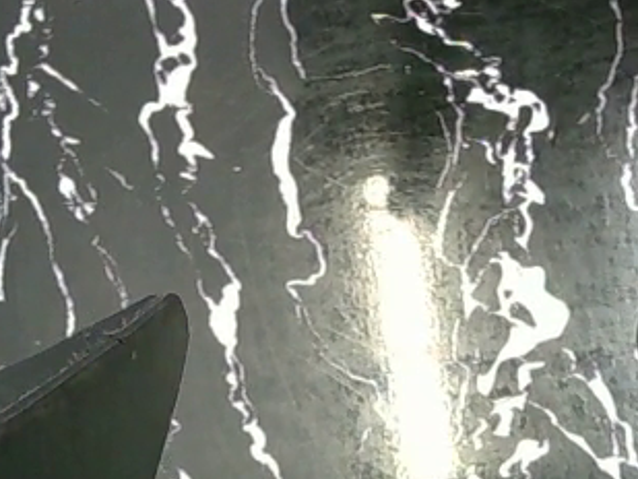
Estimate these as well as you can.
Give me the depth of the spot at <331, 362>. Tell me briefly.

Around 339 mm.

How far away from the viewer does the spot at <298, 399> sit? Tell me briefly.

Close to 345 mm.

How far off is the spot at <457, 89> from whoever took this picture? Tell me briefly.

Looks like 305 mm.

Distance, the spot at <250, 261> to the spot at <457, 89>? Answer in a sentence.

It comes to 109 mm.

